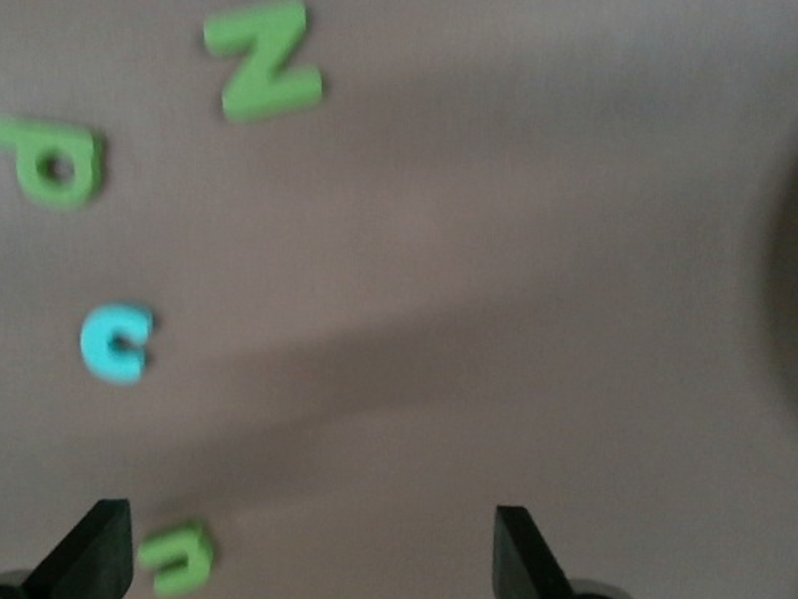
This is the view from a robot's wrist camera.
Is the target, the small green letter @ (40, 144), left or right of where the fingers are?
For the small green letter @ (40, 144), it's left.

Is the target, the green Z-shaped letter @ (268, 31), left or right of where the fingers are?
For the green Z-shaped letter @ (268, 31), it's left.

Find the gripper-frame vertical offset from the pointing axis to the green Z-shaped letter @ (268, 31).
Shift 144 mm up.

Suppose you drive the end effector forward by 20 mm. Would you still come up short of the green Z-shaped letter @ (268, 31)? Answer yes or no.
yes

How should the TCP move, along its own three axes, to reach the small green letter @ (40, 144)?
Move the gripper 88 mm left, 109 mm up and 39 mm forward.

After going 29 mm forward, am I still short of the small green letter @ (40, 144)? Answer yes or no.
yes

